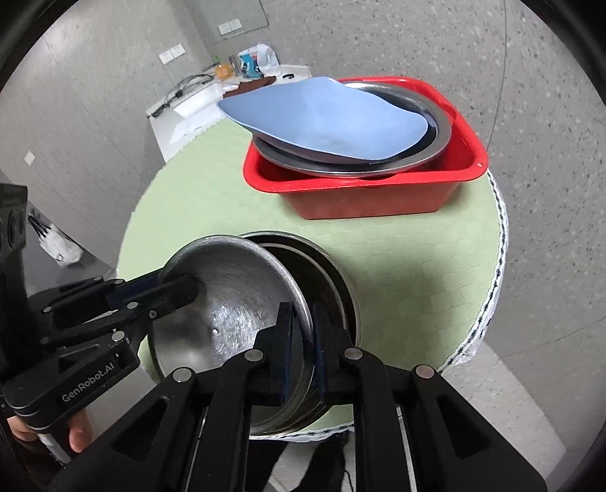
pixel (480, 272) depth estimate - 169 mm
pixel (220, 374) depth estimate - 66 mm
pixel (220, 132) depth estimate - 412 mm
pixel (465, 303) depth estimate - 162 mm
